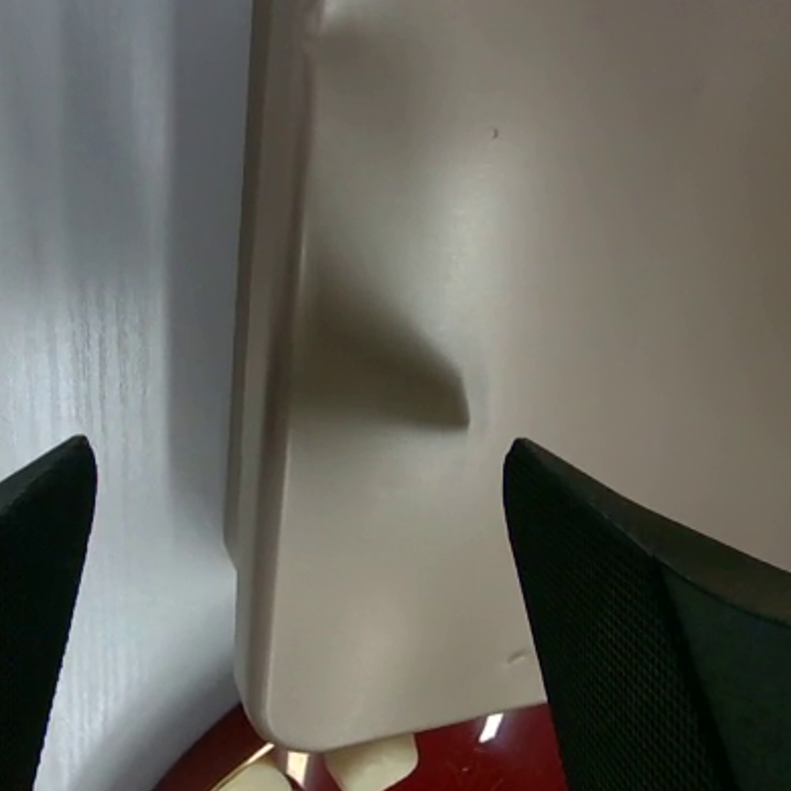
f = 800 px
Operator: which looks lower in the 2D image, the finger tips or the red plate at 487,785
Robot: the red plate at 487,785
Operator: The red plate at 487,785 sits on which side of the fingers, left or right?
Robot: right
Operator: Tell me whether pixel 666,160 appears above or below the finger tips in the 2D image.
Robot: above
